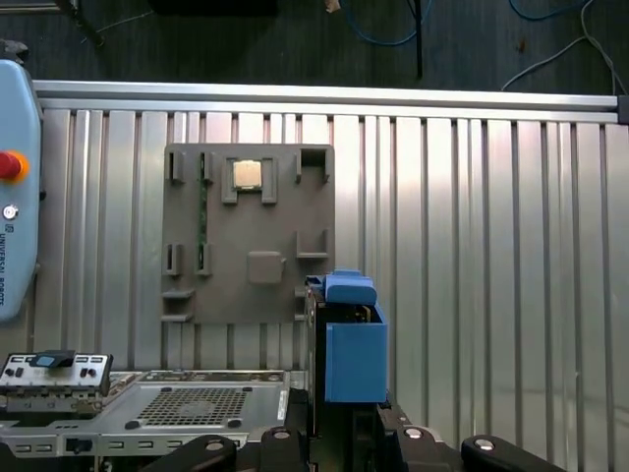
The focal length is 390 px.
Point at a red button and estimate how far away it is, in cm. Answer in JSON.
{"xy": [10, 162], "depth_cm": 41.1}
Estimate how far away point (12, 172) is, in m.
0.417
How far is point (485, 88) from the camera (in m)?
1.340
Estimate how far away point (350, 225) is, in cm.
48.0
